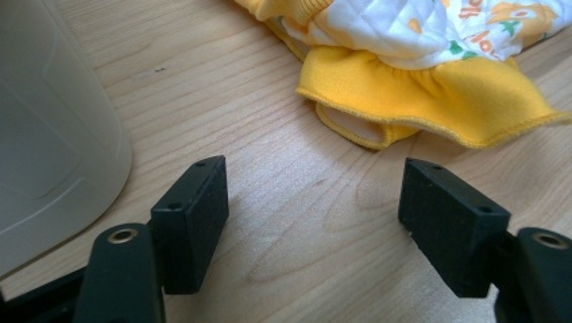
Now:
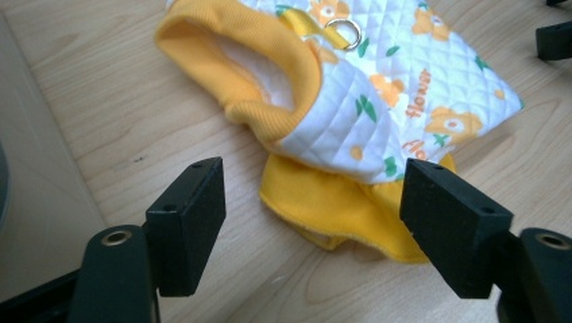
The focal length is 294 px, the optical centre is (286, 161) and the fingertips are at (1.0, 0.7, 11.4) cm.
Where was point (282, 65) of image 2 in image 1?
out of view
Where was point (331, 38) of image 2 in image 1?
out of view
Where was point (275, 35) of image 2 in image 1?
out of view
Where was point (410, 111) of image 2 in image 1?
[465, 13]
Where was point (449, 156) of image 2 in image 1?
[513, 61]
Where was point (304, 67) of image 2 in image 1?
out of view
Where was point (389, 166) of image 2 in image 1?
[453, 45]
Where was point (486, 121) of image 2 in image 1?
[561, 13]
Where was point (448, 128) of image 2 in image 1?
[517, 17]
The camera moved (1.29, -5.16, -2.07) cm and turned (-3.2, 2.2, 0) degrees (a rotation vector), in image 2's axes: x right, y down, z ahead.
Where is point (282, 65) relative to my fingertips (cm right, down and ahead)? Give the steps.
In image 1: out of view, so can't triangulate
Depth by eye ≈ 14.9 cm
Right of the camera = (x − centre x) × depth / focal length = (282 − 286) × 14.9 / 294 = -0.2 cm
Down from the camera = (y − centre y) × depth / focal length = (65 − 161) × 14.9 / 294 = -4.9 cm
Offset = (right, down, depth) − fingertips = (-0.2, -4.9, 14.9) − (1.0, 0.7, 11.4) = (-1.2, -5.6, 3.5) cm
Would closing now pinch that exact spot? no
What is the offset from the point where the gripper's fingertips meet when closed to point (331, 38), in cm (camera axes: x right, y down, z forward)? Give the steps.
In image 1: out of view, so can't triangulate
Depth by eye ≈ 18.4 cm
Right of the camera = (x − centre x) × depth / focal length = (331 − 286) × 18.4 / 294 = 2.8 cm
Down from the camera = (y − centre y) × depth / focal length = (38 − 161) × 18.4 / 294 = -7.7 cm
Offset = (right, down, depth) − fingertips = (2.8, -7.7, 18.4) − (1.0, 0.7, 11.4) = (1.8, -8.4, 7.0) cm
Would closing now pinch that exact spot? no
